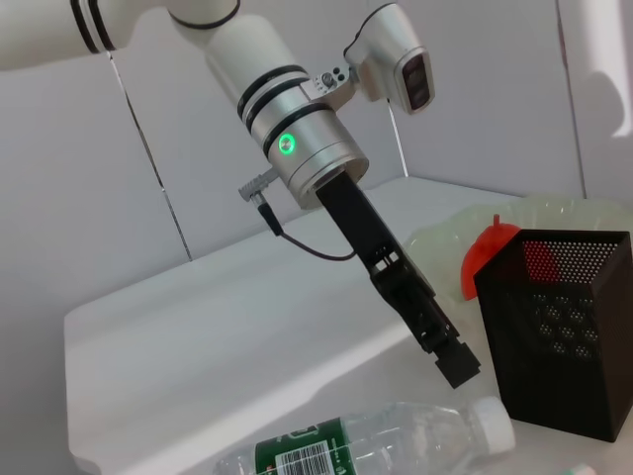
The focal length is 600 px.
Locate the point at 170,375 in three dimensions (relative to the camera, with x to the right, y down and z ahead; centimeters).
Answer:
(-15.5, 13.9, 61.2)

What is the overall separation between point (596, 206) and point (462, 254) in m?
0.134

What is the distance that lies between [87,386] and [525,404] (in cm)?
45.6

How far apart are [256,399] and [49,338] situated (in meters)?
0.528

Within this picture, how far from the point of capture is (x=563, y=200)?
0.612 metres

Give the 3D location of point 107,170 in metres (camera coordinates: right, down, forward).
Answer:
(-0.320, -0.101, 0.895)

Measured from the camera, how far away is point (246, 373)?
1.879 feet

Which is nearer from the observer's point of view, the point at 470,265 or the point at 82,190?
the point at 470,265

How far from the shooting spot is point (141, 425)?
542mm

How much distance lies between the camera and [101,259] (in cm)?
92.0

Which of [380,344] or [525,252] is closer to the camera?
[525,252]

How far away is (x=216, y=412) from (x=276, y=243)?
0.414m

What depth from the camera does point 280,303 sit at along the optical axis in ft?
2.308

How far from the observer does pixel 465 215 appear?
642mm

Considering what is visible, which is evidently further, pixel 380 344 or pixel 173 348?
pixel 173 348

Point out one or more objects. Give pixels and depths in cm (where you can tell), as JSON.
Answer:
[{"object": "fruit plate", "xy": [446, 234], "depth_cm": 63.3}, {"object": "orange", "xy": [477, 258]}]

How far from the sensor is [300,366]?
55.7cm

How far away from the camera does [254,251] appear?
90.8cm
